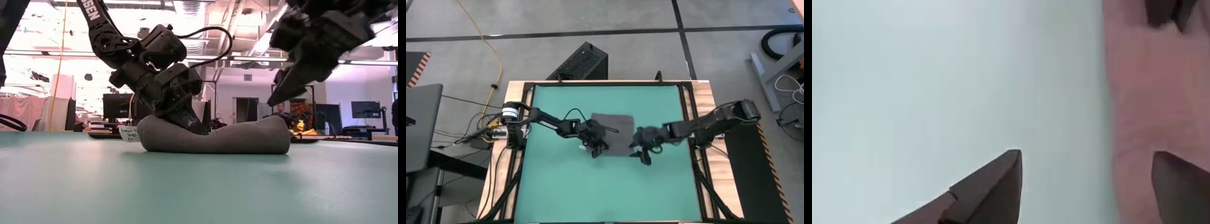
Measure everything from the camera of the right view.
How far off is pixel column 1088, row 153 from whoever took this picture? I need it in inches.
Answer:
8.3
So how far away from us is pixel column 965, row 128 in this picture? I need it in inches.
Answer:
10.0
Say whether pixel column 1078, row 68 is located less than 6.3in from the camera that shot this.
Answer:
No
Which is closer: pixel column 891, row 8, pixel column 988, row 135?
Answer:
pixel column 988, row 135
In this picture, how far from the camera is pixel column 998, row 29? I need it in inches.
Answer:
11.4
